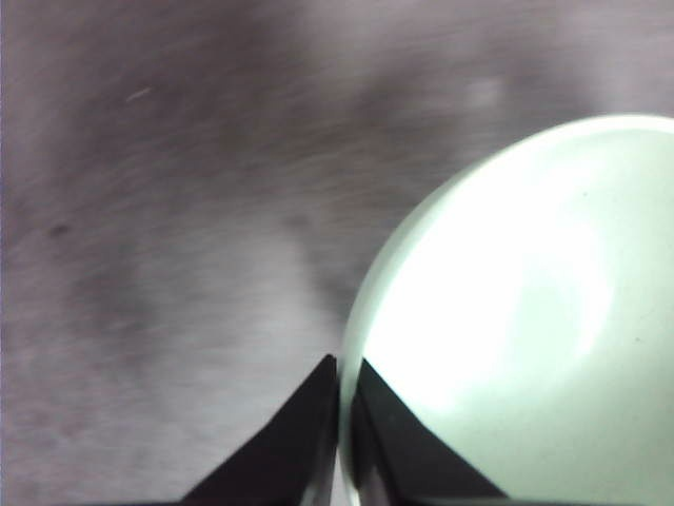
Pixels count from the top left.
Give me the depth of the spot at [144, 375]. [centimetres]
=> About 16.6 centimetres
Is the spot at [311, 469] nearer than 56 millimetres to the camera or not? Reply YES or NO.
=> NO
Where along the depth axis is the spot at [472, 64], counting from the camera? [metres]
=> About 0.182 metres
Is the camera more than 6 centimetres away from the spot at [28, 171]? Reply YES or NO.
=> YES
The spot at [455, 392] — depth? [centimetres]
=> About 16.4 centimetres
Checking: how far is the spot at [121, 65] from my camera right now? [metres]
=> About 0.150 metres
